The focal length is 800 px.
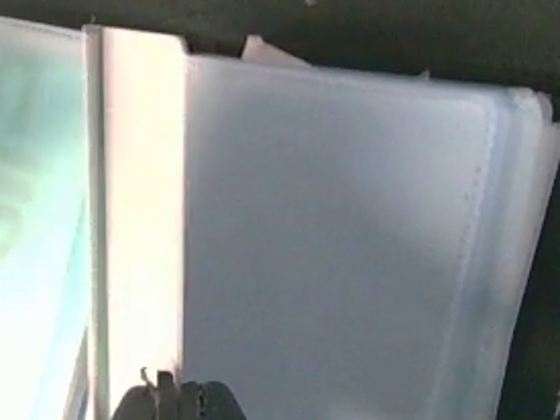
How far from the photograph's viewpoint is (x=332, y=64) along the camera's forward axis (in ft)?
0.482

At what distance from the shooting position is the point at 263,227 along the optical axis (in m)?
0.137

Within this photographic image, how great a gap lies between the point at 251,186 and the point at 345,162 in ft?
0.056

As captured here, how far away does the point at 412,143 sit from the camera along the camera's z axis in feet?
0.422

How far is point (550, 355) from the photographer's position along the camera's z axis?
0.130m

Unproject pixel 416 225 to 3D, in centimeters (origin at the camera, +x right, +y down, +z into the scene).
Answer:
(2.0, 0.2, 12.7)

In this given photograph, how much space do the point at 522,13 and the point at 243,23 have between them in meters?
0.050

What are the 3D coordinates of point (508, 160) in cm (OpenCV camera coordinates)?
(3.3, -0.8, 12.2)

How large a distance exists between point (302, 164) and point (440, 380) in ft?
0.131

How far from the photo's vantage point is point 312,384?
131 mm

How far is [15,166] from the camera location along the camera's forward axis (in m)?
0.161

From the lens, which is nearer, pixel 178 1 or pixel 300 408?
pixel 300 408

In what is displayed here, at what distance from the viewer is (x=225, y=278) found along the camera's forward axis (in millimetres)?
139

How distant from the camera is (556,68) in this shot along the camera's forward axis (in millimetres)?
133

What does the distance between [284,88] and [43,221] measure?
5.6 cm

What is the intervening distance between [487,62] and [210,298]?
2.41 inches

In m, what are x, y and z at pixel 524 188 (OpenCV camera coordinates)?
(0.035, -0.003, 0.122)

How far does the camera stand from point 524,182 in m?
0.122

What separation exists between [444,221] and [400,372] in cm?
2.4
